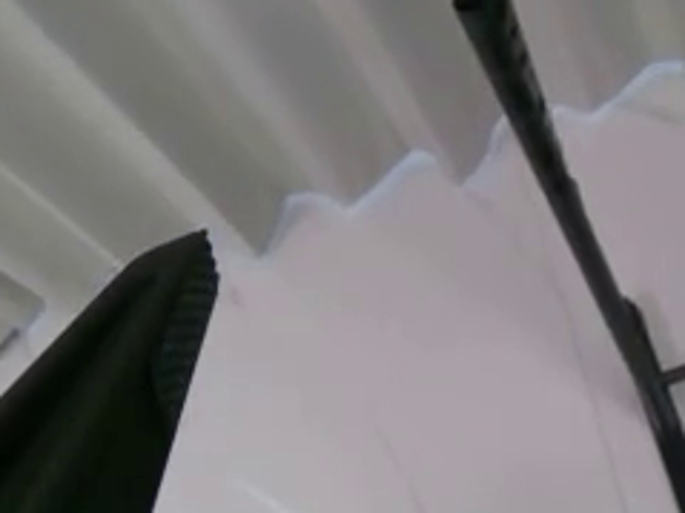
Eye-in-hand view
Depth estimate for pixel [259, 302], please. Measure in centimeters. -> The camera is 150.5 centimeters from pixel [259, 302].
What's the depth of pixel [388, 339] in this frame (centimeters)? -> 136.5 centimeters or so.
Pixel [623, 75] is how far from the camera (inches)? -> I'd estimate 55.4 inches.
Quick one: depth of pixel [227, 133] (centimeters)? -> Roughly 141.3 centimeters from the viewpoint.
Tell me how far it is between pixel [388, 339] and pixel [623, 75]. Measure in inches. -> Roughly 21.4 inches in a straight line.
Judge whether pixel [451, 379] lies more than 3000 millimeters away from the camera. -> No
